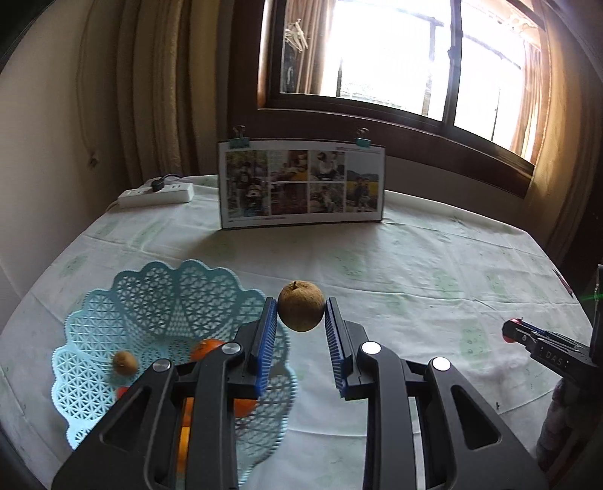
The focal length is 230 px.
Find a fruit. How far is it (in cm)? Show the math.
Position in the image: (300, 298)
Edges: (297, 331), (303, 281)
Size in the image = √((303 − 297)² + (331 − 281)²) = 50 px
Physical size ≈ 2.7 cm
Depth = focal length × physical size / size in the image = 230 × 2.7 / 50 = 12.4 cm
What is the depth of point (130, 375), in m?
0.146
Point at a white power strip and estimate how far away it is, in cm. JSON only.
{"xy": [174, 193], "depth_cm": 42.8}
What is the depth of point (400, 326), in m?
0.233
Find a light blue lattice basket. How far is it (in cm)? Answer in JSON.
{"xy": [155, 312], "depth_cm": 20.3}
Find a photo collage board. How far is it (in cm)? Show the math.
Position in the image: (273, 182)
Edges: (300, 140), (304, 222)
Size in the image = √((304 − 300)² + (222 − 140)²) = 82 px
Physical size ≈ 13.8 cm
Depth = focal length × physical size / size in the image = 230 × 13.8 / 82 = 38.7 cm
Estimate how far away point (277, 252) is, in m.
0.327
